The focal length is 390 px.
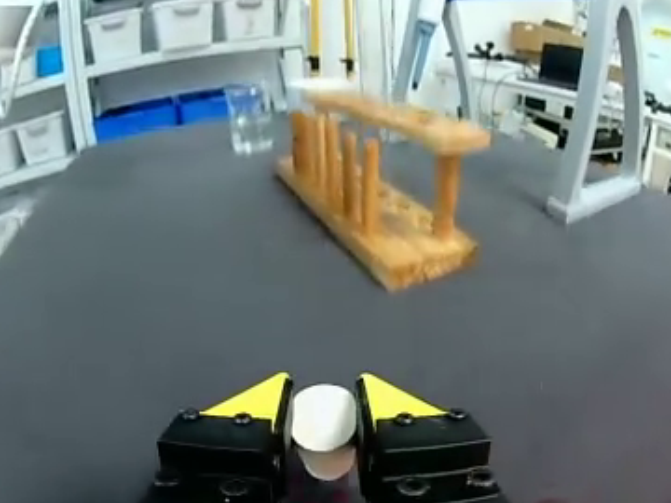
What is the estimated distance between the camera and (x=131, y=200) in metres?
0.378

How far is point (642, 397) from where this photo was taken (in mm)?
131

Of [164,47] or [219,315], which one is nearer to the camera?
[219,315]

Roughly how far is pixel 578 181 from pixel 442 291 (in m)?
0.172

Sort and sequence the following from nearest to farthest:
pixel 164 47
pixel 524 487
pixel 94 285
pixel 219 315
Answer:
pixel 524 487 → pixel 219 315 → pixel 94 285 → pixel 164 47

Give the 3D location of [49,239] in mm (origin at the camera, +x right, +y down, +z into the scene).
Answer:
(-271, -9, 302)

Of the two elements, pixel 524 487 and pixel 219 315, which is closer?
pixel 524 487

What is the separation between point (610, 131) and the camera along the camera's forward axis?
283.3cm

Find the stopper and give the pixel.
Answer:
(323,435)

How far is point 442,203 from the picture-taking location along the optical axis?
0.762 ft

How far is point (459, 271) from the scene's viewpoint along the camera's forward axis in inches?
9.45

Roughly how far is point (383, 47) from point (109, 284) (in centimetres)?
273.2

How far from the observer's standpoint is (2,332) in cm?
18.6

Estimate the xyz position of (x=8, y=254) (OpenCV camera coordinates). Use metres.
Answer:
(-0.307, 0.006, 0.276)

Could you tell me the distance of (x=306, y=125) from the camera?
0.333 meters

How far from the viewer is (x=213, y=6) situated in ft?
5.150

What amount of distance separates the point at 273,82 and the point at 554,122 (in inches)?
91.96

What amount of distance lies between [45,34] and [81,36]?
53.2 cm
